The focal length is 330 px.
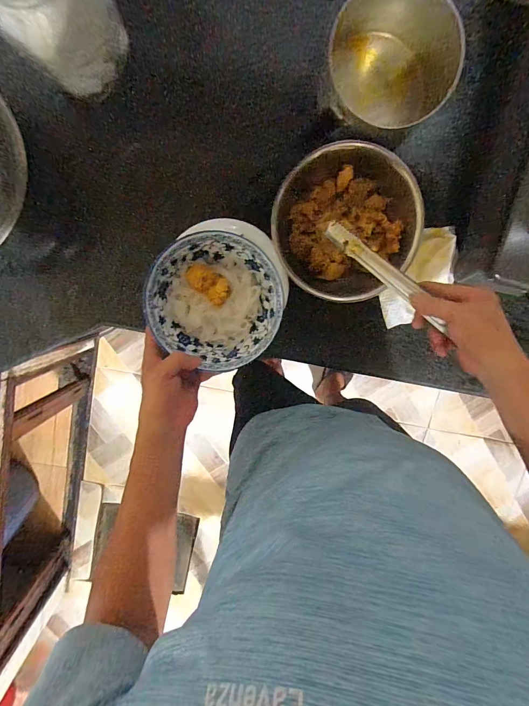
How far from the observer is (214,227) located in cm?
50.3

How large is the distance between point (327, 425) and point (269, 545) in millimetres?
206

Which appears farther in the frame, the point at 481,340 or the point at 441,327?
the point at 441,327

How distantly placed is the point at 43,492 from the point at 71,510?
0.442 feet

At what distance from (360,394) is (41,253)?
1094 millimetres

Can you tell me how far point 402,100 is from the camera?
542 mm

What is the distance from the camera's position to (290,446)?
0.41m

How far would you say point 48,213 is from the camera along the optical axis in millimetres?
630

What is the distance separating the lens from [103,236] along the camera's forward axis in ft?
2.42

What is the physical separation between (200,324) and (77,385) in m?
0.99

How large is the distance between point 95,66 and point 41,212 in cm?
27.2

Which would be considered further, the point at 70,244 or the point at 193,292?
the point at 70,244

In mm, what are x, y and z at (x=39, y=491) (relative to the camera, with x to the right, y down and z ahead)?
(-919, 567, 1340)

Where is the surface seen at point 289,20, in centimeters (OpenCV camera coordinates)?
(4.1, -55.7, 55.0)

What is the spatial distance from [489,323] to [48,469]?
1543mm

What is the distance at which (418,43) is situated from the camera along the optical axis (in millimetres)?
514

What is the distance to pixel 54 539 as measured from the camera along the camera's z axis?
1385 millimetres

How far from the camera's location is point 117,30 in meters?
0.47

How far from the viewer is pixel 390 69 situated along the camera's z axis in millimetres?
527

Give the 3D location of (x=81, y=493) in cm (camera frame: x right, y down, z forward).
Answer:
(-76.7, 58.9, 137.1)

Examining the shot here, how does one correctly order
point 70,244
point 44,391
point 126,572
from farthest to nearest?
point 44,391 > point 70,244 > point 126,572

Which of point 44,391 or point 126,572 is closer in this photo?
point 126,572

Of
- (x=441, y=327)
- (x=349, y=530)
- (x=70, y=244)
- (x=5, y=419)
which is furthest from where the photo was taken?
(x=5, y=419)
